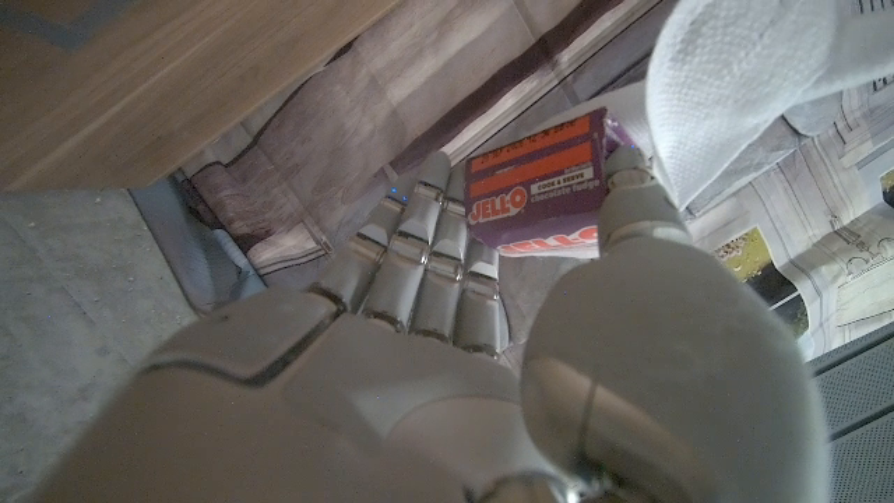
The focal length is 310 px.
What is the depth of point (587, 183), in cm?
10.6
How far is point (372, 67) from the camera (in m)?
0.49
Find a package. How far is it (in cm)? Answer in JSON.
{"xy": [535, 183], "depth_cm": 11.7}
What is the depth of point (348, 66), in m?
0.49
